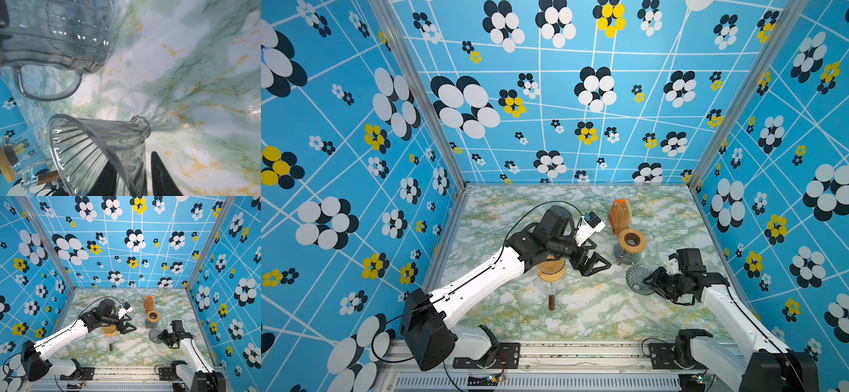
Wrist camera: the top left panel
depth check: the spot at (172, 84) vs the spot at (6, 167), which is farther
Answer: It would be the spot at (6, 167).
what is distance between the spot at (206, 42) and the spot at (163, 126)
In cm, please.
Answer: Around 8.7cm, point to point.
Is the spot at (206, 42) farther from the camera than the spot at (163, 126), or is it the other way around?
Answer: The spot at (163, 126) lies farther out.
What is the Euclidean distance between the spot at (160, 144) and the spot at (91, 7), in cm?
Answer: Roughly 15.4cm in a straight line.
Estimate depth: the spot at (250, 65). In cm, please.
Answer: The depth is 7.3cm.
Tell me the distance from the viewpoint to the spot at (160, 144). In cm, please.
Answer: I'd estimate 13.8cm.
